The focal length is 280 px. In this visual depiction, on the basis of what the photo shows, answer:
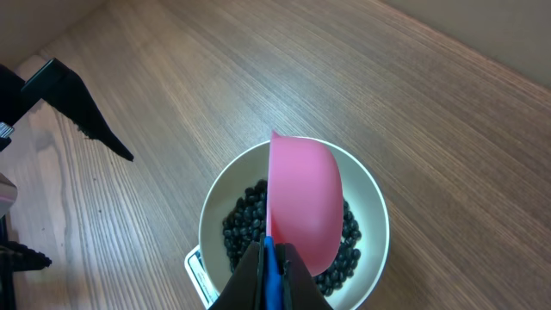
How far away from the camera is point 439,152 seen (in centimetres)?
33.2

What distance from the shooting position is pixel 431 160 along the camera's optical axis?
13.02 inches

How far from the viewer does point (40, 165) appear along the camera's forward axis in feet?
1.694

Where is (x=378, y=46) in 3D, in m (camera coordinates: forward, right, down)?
(0.420, 0.160, -0.162)

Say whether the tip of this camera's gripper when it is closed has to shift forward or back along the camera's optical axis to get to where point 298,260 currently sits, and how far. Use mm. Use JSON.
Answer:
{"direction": "back", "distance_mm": 17}

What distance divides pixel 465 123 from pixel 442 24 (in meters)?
0.158

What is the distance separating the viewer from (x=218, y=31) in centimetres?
53.5

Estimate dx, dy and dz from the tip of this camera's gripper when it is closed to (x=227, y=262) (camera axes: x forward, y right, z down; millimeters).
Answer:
(182, -44, 72)

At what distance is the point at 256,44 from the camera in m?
0.492

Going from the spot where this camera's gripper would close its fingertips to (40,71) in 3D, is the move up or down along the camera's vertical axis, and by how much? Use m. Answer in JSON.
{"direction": "up", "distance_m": 0.081}

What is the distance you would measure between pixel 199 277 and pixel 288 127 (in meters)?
0.228

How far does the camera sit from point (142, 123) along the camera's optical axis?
486 mm

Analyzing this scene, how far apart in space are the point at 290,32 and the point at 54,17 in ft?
1.967

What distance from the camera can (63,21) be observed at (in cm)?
68.2

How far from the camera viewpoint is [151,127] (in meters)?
0.477

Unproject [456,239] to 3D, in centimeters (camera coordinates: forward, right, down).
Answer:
(29.1, 19.4, 9.0)

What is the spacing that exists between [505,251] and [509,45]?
246 mm

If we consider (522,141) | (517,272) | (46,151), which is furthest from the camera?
(46,151)

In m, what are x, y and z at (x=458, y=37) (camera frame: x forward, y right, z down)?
(0.388, 0.261, -0.164)

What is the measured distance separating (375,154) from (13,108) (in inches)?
13.32

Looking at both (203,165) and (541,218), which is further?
(203,165)

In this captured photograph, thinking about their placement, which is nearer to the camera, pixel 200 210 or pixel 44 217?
pixel 200 210

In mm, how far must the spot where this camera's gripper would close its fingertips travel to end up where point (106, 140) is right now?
159

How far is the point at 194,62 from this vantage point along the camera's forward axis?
51.7 centimetres

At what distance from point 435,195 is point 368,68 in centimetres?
20.1

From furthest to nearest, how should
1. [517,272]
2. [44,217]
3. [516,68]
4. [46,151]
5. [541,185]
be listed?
[46,151] → [44,217] → [516,68] → [541,185] → [517,272]

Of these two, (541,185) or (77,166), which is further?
(77,166)
